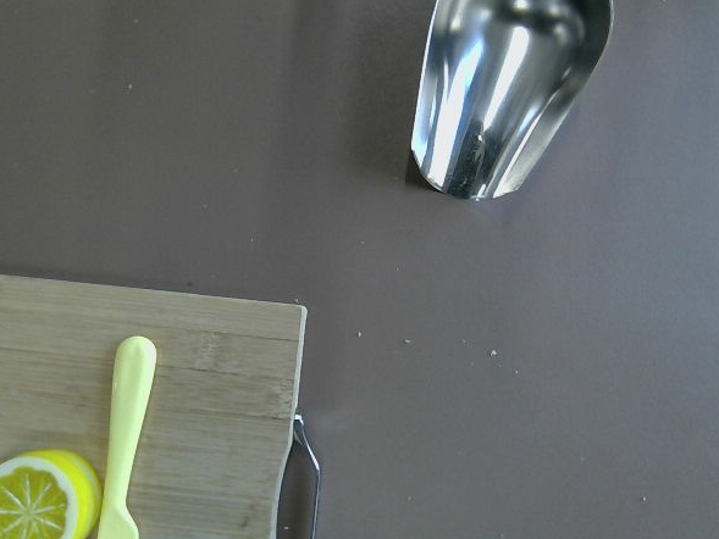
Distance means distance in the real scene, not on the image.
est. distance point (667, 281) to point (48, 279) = 37cm.
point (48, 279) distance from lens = 34cm.
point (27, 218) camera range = 34cm.
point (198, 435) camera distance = 32cm.
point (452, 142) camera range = 33cm.
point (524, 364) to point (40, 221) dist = 31cm.
